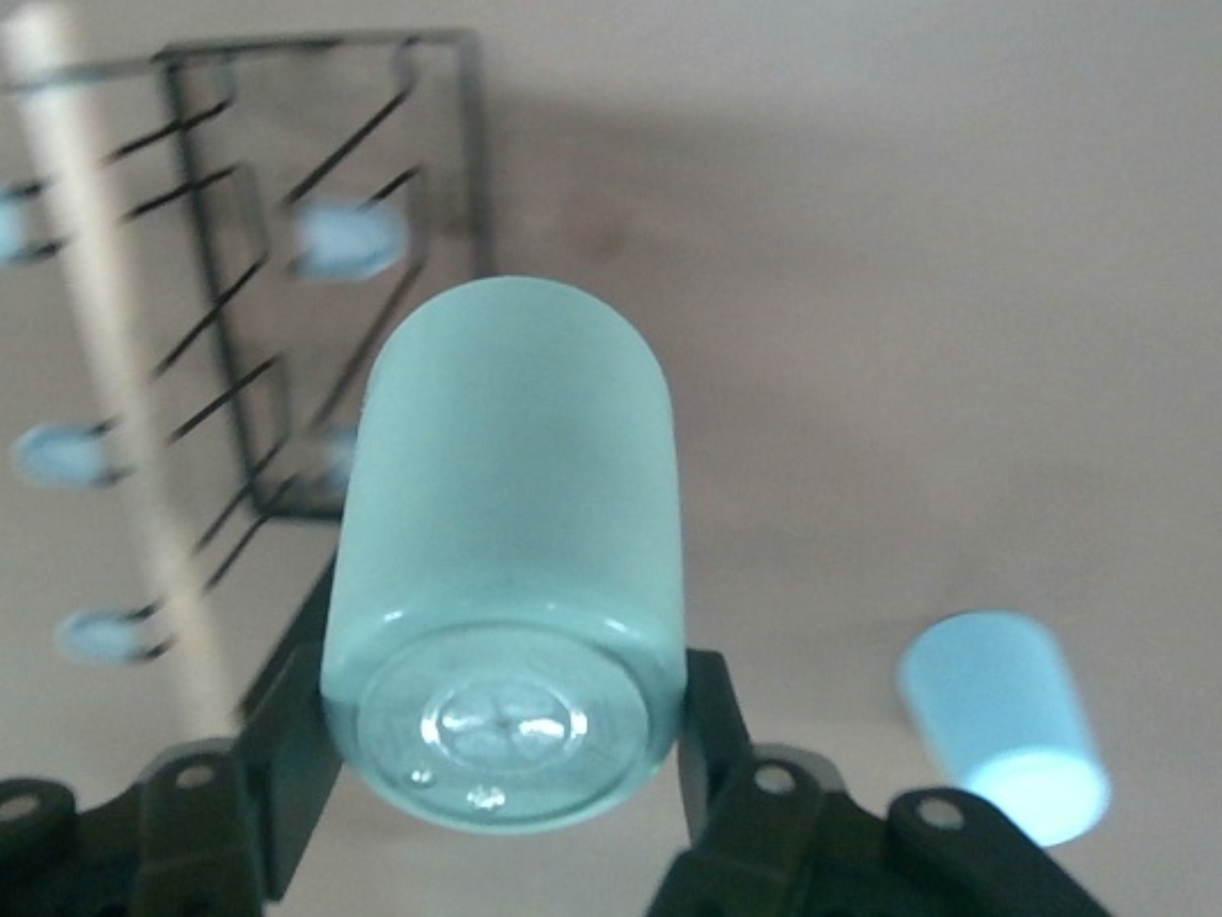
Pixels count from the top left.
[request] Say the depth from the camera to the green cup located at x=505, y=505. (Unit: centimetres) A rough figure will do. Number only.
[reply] 14
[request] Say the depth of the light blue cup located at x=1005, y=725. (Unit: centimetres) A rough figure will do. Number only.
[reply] 38
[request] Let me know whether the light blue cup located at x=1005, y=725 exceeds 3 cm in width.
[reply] yes
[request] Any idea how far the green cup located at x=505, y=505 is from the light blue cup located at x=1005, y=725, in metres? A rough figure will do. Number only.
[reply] 0.33
